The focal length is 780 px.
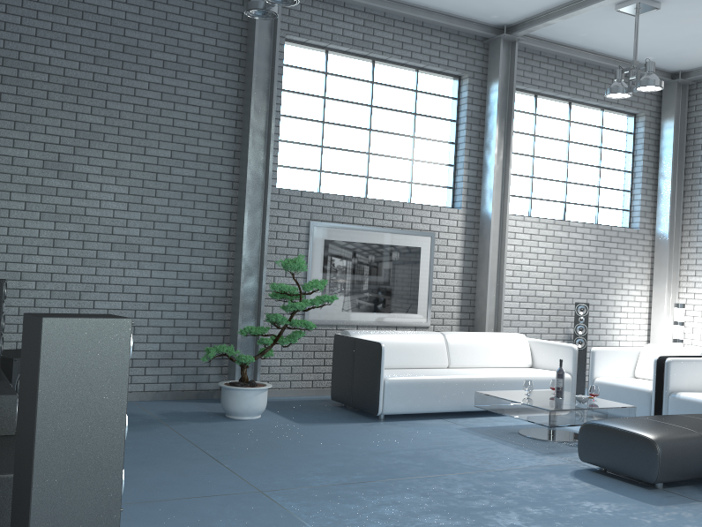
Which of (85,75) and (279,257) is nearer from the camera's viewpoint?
(85,75)

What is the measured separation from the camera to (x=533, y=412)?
20.7 feet

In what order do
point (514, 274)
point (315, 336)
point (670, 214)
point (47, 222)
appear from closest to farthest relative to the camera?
point (47, 222) → point (315, 336) → point (514, 274) → point (670, 214)

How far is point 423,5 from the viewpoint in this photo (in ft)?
26.2

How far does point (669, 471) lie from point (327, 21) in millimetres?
5242

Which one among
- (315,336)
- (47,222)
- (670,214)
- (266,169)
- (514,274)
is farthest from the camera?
(670,214)

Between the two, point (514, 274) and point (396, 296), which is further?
point (514, 274)

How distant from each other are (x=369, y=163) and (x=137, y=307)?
2.86 m

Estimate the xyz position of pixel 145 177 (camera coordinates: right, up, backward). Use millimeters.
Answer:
(-1809, 755, -6927)

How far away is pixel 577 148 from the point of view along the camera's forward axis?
965 cm

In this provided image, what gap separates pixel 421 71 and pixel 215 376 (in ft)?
12.9

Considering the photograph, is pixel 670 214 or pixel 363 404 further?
pixel 670 214

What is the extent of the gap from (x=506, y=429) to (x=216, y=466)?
274 centimetres

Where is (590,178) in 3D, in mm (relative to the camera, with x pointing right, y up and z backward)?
(2998, 1060, -9761)

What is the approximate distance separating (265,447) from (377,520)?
1.65 metres

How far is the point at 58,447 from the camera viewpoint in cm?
204

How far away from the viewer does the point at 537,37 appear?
8741 mm

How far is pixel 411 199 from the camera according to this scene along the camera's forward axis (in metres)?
8.47

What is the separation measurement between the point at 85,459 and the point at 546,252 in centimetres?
773

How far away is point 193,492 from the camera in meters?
4.18

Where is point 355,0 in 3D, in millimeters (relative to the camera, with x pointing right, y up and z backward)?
(48, 2561, -7629)

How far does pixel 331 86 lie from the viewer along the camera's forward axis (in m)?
8.01

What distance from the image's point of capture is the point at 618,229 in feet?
31.9
